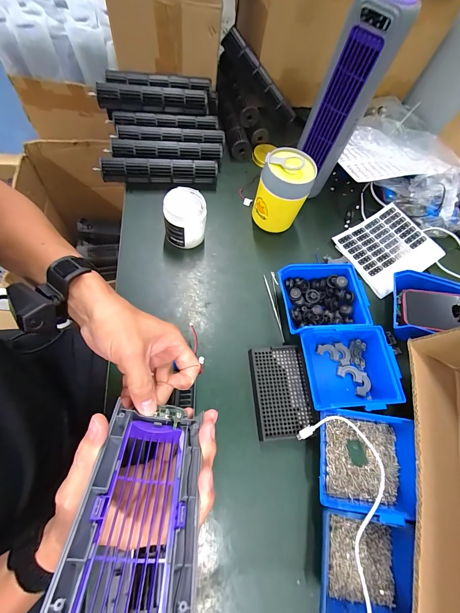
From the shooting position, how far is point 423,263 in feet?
1.876

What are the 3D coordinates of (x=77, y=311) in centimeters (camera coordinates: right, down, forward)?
(-16.4, 0.5, 29.1)

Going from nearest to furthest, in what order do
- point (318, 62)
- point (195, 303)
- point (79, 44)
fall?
point (195, 303) → point (318, 62) → point (79, 44)

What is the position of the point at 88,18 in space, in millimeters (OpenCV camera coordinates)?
(-503, -1023, 965)

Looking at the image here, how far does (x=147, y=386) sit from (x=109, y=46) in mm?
1304

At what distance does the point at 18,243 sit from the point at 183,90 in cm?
52.0

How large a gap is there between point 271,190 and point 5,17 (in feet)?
3.925

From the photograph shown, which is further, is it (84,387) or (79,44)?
(79,44)

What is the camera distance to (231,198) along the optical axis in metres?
0.605

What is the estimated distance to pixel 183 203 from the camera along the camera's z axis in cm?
46.8

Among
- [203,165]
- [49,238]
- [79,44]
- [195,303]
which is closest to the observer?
[49,238]

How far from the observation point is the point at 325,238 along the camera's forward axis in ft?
1.934

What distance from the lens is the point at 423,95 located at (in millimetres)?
742

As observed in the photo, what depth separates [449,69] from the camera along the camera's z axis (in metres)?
0.686

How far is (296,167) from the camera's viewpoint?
18.30 inches

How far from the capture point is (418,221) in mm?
607

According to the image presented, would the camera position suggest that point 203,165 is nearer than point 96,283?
No

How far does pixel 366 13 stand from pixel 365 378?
20.48 inches

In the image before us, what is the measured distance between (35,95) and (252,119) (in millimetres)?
987

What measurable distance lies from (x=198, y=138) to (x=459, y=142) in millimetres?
675

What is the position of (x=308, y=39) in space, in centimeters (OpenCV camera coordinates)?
(19.6, -66.9, 68.0)

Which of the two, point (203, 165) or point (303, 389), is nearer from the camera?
point (303, 389)

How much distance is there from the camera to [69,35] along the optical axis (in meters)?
0.969
